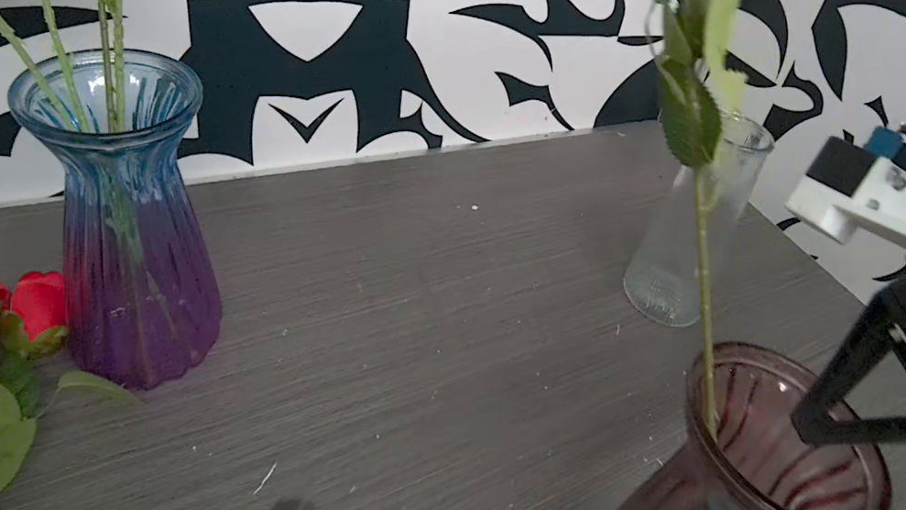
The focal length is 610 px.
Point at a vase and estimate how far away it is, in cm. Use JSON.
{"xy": [139, 280], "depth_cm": 42.3}
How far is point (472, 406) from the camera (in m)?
0.52
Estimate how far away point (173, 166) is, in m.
0.41
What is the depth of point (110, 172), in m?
0.37
